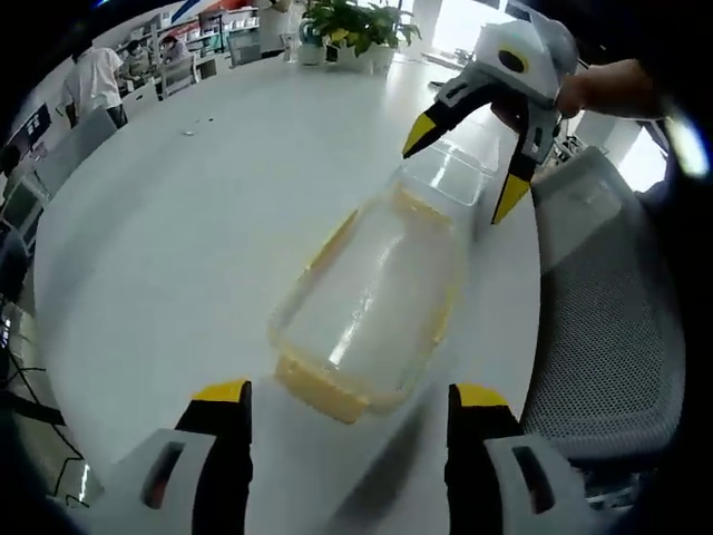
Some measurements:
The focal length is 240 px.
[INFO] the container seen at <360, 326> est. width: 11.9 centimetres
